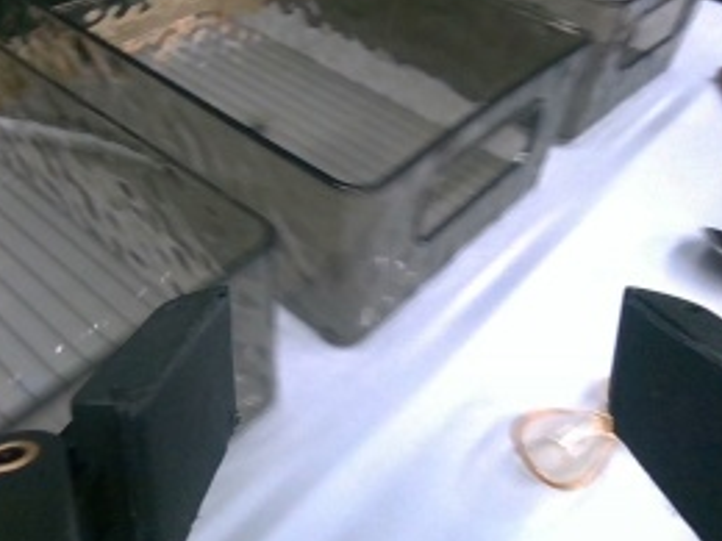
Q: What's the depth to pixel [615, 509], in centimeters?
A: About 19.2 cm.
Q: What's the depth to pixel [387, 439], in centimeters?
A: About 20.3 cm.
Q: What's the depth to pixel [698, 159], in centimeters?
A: About 33.1 cm.
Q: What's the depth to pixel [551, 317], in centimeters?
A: About 24.5 cm.
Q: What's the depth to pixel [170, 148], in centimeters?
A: About 22.9 cm.
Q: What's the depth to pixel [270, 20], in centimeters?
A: About 38.6 cm.
